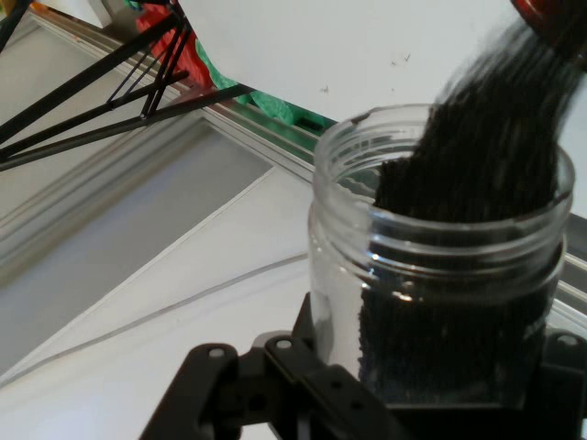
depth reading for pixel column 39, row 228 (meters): 1.03
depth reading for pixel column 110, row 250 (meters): 0.94
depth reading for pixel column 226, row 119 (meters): 1.01
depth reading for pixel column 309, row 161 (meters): 0.79
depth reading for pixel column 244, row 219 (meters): 0.87
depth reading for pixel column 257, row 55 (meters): 0.65
